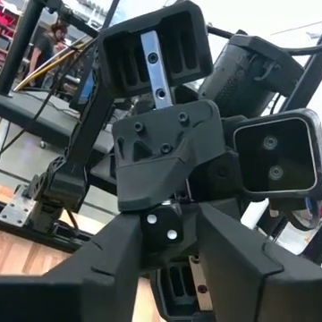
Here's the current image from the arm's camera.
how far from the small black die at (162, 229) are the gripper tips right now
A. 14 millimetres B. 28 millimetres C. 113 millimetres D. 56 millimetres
A.

